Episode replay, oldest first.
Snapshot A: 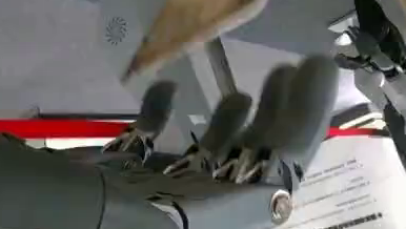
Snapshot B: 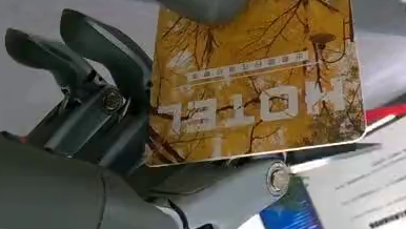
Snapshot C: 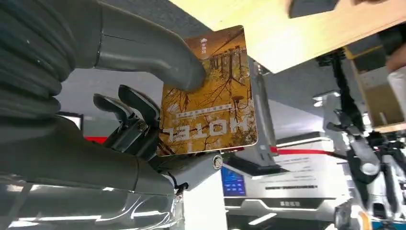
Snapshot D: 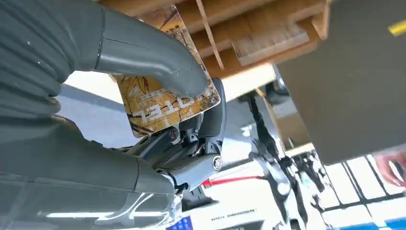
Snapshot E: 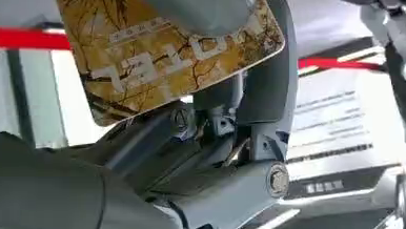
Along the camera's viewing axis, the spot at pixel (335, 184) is 756 centimeters out.
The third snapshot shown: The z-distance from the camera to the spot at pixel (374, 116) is 199 centimeters.
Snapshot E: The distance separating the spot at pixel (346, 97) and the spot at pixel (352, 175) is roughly 130 centimeters.
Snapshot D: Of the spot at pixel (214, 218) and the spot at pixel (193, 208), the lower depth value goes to the spot at pixel (193, 208).
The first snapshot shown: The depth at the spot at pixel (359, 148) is 718 centimeters.
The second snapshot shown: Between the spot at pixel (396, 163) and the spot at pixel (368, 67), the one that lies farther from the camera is the spot at pixel (396, 163).
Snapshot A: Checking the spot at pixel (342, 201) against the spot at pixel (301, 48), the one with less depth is the spot at pixel (301, 48).
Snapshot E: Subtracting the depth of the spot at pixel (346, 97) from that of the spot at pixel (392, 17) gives -575 centimeters.
